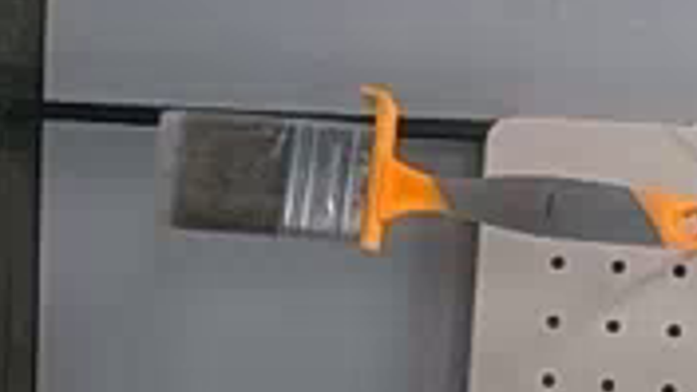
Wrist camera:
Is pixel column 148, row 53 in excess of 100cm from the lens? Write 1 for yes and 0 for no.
0

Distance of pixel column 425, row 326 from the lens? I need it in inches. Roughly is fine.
18

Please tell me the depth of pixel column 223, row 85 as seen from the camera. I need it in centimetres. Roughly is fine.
49

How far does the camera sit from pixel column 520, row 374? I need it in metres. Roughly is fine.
0.41

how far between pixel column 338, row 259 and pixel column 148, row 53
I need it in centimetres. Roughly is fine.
15

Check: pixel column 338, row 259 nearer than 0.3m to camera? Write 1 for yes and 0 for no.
0

